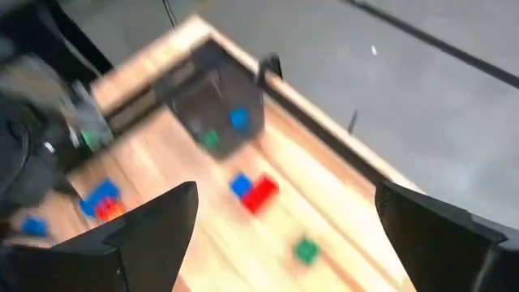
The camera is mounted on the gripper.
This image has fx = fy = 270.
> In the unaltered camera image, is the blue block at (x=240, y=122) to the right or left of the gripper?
left
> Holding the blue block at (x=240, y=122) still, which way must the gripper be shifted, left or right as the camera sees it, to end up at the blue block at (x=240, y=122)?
left
